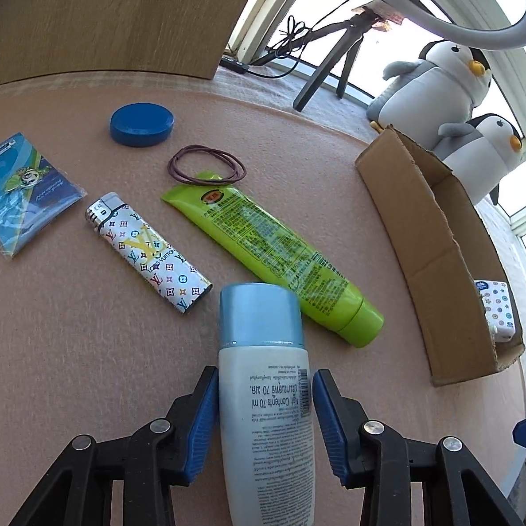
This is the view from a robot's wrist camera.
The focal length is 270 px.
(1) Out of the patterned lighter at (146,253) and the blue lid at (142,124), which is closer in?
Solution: the patterned lighter
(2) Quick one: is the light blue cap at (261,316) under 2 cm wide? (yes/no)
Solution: no
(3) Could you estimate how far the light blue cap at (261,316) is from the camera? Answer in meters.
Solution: 0.113 m
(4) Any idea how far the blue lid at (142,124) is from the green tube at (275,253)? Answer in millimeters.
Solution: 137 mm
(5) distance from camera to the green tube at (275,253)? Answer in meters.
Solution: 0.156 m
